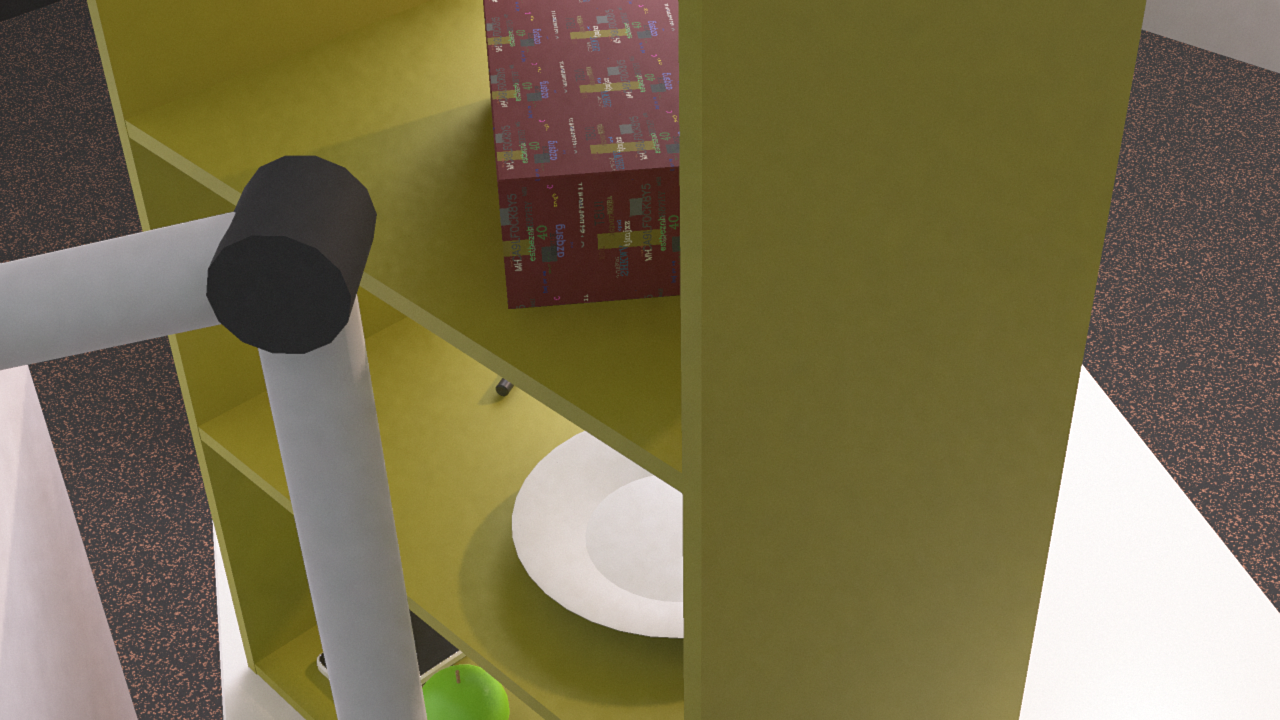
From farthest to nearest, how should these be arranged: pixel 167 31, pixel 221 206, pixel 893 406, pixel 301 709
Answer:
pixel 301 709 → pixel 221 206 → pixel 167 31 → pixel 893 406

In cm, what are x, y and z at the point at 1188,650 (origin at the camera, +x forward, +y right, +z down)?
(115.1, 39.2, 20.8)

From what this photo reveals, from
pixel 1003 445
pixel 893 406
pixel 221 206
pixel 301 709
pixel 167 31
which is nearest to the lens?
pixel 893 406

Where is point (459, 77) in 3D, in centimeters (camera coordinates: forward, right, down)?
(92.0, -10.3, -16.1)

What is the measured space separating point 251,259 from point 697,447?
0.595ft

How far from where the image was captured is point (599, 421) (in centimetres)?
66.6

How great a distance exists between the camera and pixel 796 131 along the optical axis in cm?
57.6

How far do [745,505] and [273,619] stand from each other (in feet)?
1.903

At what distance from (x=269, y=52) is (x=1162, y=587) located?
74.7 cm

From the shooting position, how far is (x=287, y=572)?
1.131 m

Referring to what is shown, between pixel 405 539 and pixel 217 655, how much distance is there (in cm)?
142.4

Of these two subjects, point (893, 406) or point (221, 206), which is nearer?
point (893, 406)

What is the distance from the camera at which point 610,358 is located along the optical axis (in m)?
0.701

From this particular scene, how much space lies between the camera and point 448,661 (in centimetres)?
113.5

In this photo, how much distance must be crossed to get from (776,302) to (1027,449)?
285mm

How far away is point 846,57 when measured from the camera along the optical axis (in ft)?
1.900

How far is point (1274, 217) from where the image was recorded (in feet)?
10.170

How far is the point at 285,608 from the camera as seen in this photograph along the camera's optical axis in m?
1.145

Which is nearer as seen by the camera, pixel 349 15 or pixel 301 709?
pixel 349 15

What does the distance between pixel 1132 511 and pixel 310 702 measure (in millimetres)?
646

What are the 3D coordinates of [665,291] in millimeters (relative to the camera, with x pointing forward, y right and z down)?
(735, 12, -31)

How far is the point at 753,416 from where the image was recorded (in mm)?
637
